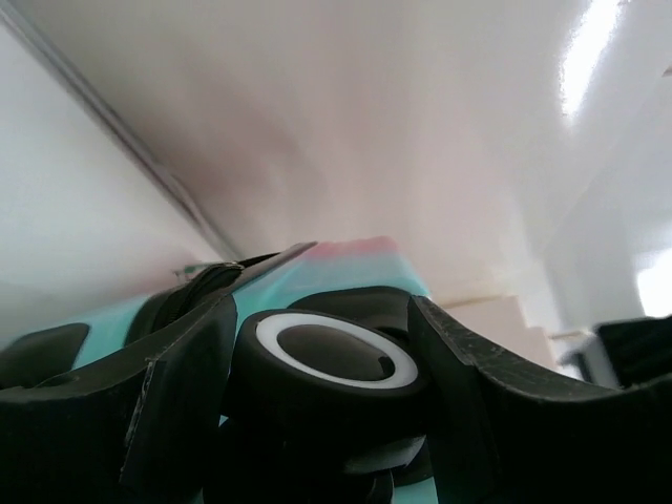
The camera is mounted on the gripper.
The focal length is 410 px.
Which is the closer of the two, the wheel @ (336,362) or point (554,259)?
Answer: the wheel @ (336,362)
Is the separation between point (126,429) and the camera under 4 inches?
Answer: yes
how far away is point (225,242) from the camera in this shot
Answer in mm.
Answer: around 665 millimetres
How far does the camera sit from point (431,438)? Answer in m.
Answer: around 0.111 metres
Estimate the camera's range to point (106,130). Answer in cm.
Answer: around 35.9 centimetres
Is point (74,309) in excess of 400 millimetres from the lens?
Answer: no
